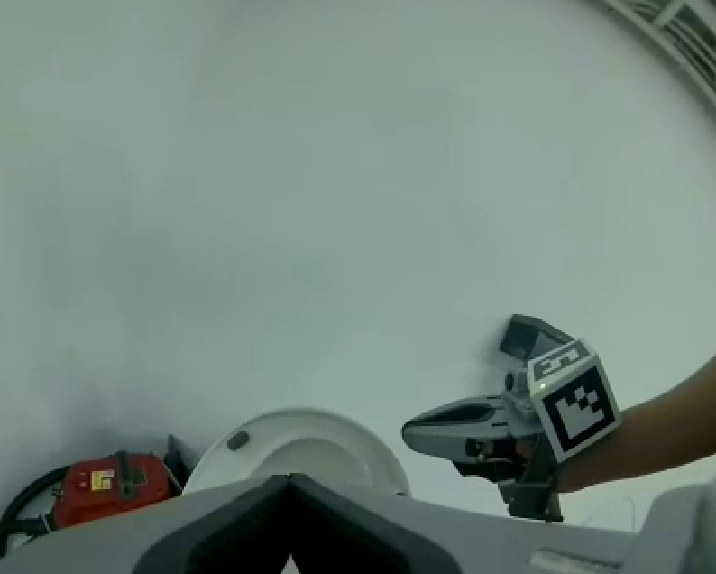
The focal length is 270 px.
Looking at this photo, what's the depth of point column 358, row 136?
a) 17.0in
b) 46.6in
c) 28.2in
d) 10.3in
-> c
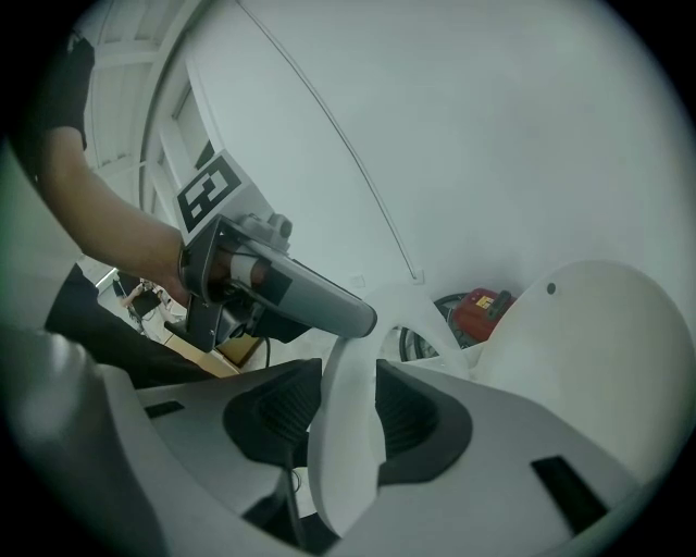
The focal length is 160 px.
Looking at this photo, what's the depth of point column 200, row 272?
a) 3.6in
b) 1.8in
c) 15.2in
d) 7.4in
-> a
